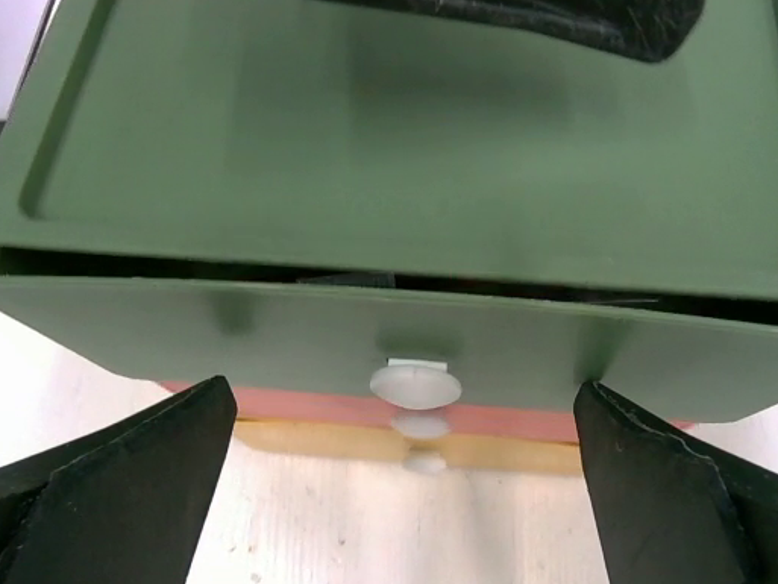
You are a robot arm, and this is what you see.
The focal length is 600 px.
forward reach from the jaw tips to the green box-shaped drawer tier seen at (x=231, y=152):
3 cm.
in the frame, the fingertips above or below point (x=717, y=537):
Above.
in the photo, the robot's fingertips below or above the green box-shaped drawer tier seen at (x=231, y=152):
Below.
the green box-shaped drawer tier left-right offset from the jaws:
4 cm left.
